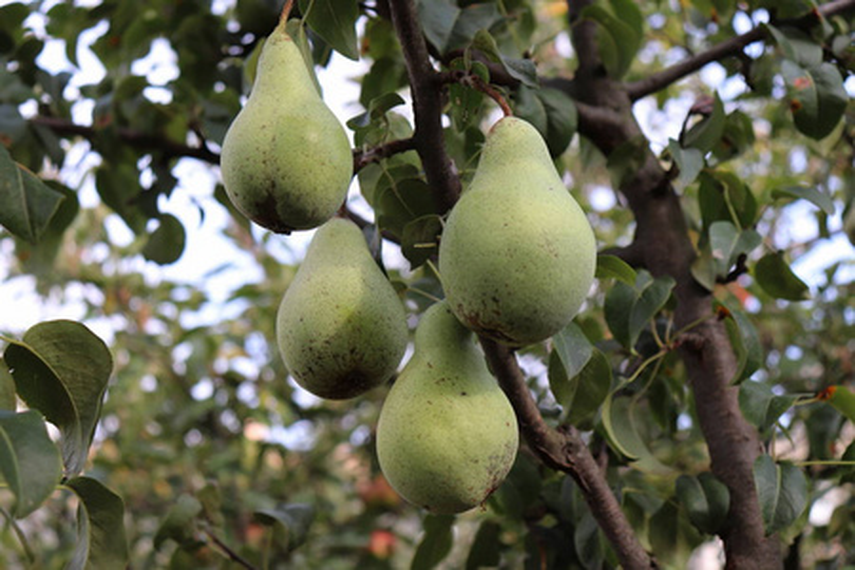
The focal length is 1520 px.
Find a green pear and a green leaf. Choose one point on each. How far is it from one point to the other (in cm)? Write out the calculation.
Green pear: pixel (515, 244), depth: about 67.6 cm
Green leaf: pixel (779, 493), depth: about 83.4 cm
Gap across the image: about 20.4 cm
Depth gap = 83.4 - 67.6 = 15.8 cm
Straight-line distance = sqrt(gap across the image^2 + depth gap^2) = sqrt(20.4^2 + 15.8^2) = 25.8 cm
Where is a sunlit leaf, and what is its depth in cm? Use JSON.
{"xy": [816, 97], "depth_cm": 99.8}
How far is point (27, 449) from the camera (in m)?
0.671
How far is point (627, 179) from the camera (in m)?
1.033
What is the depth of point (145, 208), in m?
1.174
